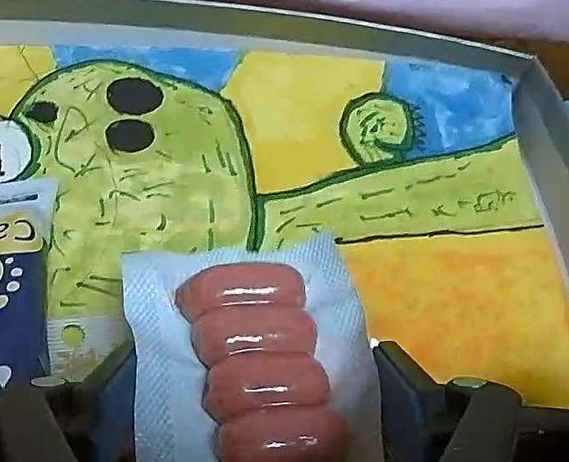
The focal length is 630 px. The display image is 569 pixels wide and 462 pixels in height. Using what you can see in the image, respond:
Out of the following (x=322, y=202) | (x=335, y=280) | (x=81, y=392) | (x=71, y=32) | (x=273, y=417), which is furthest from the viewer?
(x=71, y=32)

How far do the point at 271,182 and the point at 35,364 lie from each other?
121 millimetres

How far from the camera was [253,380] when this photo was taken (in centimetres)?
14.1

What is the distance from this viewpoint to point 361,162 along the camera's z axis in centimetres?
26.2

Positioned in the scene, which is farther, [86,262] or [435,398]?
[86,262]

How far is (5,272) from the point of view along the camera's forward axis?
0.184 metres

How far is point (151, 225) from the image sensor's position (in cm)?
22.7

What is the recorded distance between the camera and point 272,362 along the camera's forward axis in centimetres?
14.5

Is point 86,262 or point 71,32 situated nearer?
point 86,262

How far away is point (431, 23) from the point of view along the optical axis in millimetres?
331

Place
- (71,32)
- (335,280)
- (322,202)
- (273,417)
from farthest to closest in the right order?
(71,32)
(322,202)
(335,280)
(273,417)

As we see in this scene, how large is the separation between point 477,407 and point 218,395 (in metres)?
0.065

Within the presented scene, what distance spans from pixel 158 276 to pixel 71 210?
0.261 feet

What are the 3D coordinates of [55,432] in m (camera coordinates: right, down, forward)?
(-0.033, 0.029, 0.083)

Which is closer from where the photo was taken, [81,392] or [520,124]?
[81,392]

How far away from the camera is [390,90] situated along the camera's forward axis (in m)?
0.283

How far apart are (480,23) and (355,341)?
0.253 metres

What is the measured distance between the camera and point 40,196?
224mm

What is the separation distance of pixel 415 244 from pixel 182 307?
0.115 m

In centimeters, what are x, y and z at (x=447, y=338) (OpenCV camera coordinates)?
(5.8, 3.8, 21.6)

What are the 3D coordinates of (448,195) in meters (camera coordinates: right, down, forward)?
(0.069, -0.015, 0.259)

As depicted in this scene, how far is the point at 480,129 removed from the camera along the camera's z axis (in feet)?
0.927

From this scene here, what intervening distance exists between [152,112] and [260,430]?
16.4cm
